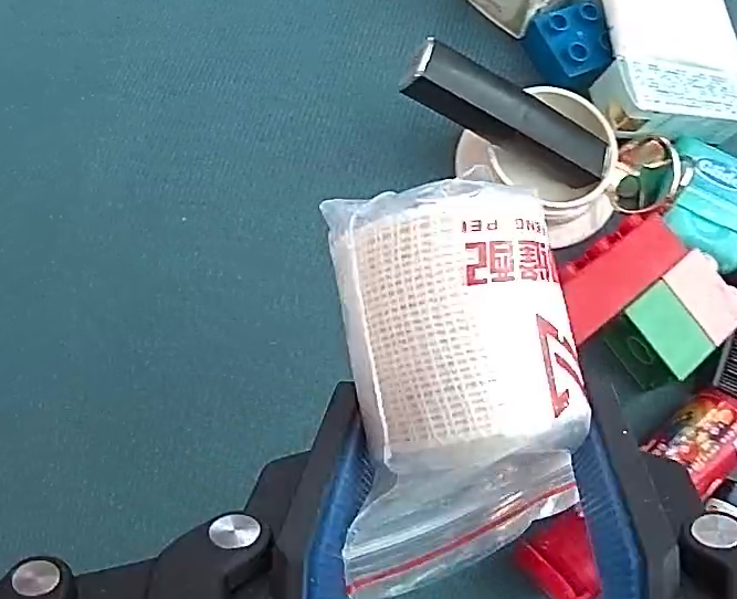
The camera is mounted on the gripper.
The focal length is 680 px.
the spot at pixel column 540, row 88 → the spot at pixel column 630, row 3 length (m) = 0.054
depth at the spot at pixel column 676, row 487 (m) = 0.087
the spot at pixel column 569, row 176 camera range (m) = 0.233
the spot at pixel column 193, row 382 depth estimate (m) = 0.235
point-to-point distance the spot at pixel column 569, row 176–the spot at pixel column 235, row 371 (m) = 0.138
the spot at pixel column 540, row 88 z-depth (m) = 0.239
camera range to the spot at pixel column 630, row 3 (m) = 0.236
